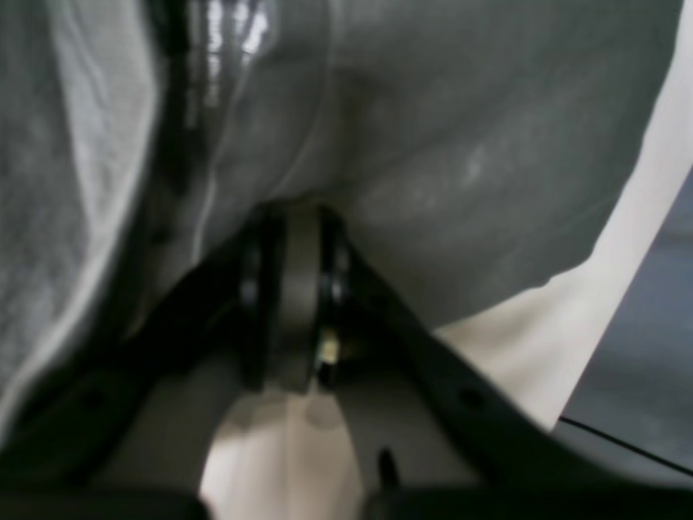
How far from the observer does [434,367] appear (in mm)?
73

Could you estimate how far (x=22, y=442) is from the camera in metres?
0.051

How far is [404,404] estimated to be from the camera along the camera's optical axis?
0.073 metres

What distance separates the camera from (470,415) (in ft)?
0.211

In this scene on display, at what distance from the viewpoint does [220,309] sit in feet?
0.278

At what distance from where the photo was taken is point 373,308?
87 millimetres

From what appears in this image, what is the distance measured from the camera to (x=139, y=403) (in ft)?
0.198

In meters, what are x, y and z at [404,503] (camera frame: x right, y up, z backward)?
(0.005, -0.023, -0.043)

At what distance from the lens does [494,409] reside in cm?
6.6

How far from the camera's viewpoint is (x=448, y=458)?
6.1 centimetres
